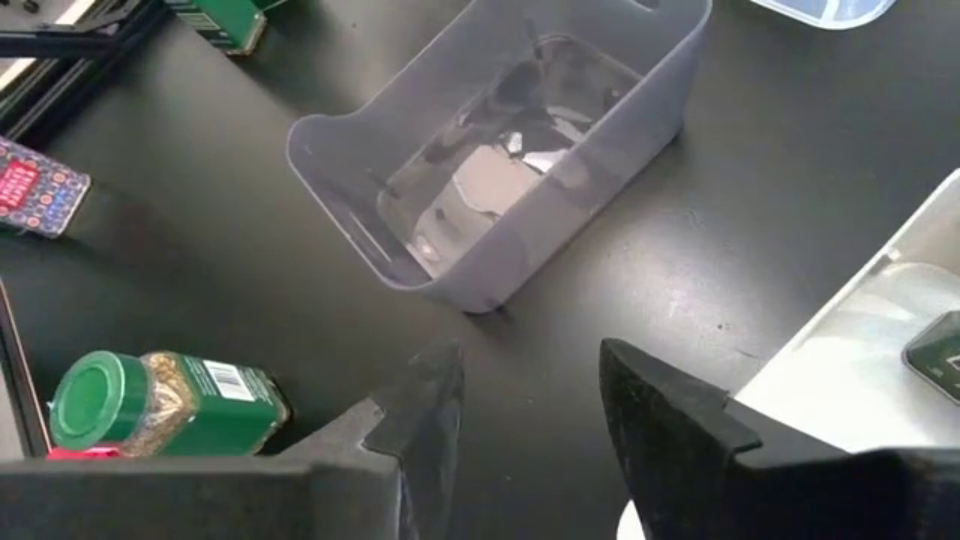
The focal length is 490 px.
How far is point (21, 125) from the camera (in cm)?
52.8
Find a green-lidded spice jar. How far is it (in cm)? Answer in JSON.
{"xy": [161, 404], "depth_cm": 22.6}
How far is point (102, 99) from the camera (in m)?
0.512
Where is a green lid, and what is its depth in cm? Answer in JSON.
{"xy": [101, 396], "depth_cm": 21.4}
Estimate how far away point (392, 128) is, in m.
0.314
